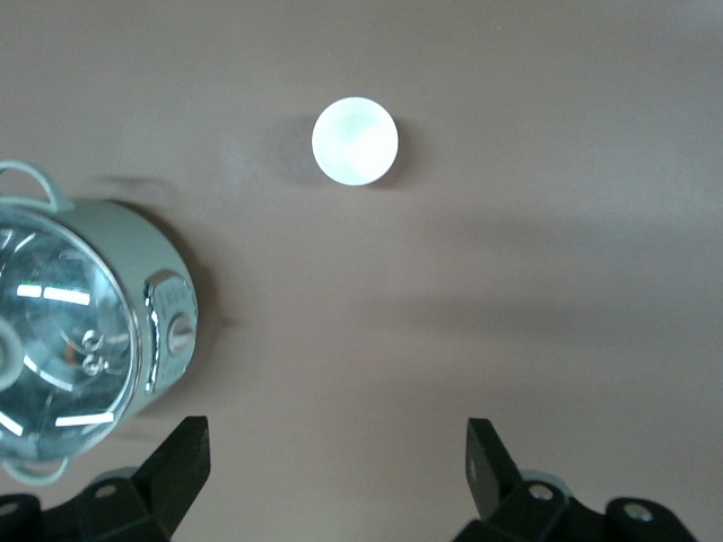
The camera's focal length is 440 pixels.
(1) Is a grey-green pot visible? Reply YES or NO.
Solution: YES
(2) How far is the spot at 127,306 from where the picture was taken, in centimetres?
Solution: 37.7cm
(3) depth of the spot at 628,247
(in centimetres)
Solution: 47.6cm
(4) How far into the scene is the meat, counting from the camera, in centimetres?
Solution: I can't tell, because I don't see any meat.
